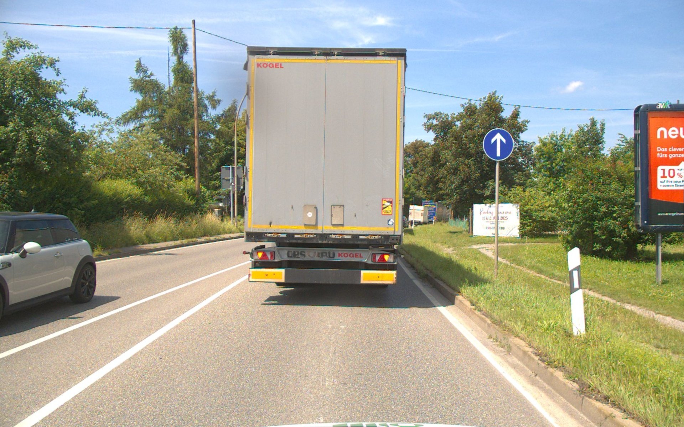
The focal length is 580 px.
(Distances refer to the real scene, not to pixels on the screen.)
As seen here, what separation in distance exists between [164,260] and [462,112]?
2645cm

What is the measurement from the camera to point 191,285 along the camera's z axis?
11.7 meters

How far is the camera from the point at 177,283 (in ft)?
39.0

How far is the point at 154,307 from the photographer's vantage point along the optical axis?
8961mm

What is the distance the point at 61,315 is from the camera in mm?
8219

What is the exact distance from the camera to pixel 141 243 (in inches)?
883

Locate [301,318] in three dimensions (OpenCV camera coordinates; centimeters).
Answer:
(-67, 149, 826)

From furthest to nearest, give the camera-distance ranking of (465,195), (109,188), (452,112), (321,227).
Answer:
(452,112), (465,195), (109,188), (321,227)

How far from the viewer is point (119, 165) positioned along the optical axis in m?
25.9

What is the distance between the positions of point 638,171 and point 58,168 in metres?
17.2

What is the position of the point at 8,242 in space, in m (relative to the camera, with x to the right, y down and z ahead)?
(-5.28, 0.48, 8.95)

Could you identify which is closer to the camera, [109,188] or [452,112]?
[109,188]

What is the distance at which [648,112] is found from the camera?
1330 cm

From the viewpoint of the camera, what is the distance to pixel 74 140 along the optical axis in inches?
690

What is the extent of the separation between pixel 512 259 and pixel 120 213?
1552cm

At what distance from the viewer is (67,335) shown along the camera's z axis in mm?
6939

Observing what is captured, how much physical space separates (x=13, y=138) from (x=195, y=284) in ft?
27.2

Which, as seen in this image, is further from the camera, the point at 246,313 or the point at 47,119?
the point at 47,119

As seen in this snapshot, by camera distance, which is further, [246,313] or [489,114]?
[489,114]

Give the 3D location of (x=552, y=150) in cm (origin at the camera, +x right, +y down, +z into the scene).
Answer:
(2391, -664, 6714)

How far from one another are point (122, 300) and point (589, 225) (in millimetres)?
15946

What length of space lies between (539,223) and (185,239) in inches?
715

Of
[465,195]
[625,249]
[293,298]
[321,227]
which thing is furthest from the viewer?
[465,195]
